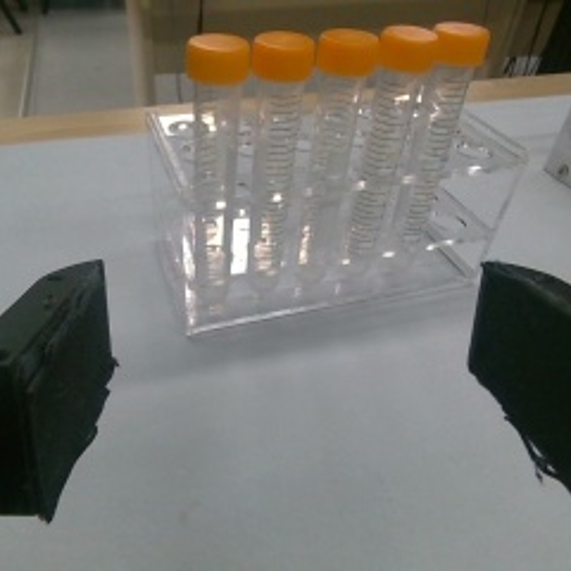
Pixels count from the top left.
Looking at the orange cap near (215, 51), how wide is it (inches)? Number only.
0.8
